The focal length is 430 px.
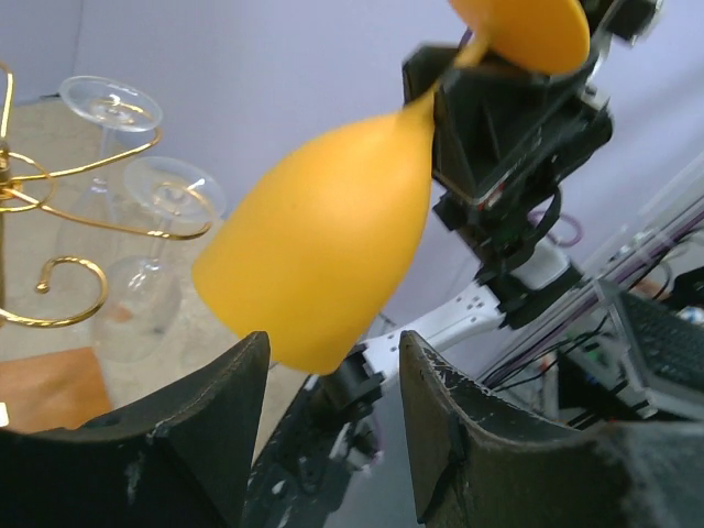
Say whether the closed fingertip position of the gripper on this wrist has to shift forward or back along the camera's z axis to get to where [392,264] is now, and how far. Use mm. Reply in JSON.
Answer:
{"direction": "forward", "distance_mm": 25}

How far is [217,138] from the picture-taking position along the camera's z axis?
2.693ft

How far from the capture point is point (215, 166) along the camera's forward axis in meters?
0.848

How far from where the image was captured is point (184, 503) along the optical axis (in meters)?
0.072

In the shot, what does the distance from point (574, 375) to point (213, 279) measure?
123.0cm

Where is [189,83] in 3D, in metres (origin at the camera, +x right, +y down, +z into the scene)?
(-0.311, -0.342, 0.786)

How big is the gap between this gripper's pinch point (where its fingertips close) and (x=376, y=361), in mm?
423

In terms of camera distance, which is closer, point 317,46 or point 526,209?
point 526,209

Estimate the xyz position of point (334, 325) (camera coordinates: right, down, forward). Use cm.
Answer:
(-0.9, 2.3, 17.3)

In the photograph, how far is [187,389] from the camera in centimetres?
9.0

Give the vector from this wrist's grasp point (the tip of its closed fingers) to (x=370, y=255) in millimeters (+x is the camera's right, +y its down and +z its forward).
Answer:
(13, -29, 17)

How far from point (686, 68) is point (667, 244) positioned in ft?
0.830

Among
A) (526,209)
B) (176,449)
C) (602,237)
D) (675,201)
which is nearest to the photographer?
(176,449)

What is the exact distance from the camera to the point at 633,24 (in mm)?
233

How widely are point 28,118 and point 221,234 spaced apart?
0.826m

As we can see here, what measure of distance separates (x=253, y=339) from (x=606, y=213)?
758 millimetres

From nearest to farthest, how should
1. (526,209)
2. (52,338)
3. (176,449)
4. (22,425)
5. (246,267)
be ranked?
(176,449), (246,267), (526,209), (22,425), (52,338)

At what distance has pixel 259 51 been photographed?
28.67 inches

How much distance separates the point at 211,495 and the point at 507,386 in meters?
0.835

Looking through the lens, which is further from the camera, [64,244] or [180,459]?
[64,244]

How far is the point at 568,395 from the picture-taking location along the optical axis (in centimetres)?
108.5

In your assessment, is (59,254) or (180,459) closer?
(180,459)

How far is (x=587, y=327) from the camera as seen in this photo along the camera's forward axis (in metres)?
0.726

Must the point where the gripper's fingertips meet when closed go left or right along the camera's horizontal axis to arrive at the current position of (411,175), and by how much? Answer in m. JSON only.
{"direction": "right", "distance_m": 0.030}

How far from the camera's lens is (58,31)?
77.5cm

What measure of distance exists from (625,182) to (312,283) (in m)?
0.716

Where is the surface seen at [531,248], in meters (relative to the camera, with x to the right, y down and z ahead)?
(0.151, -0.017, 0.369)
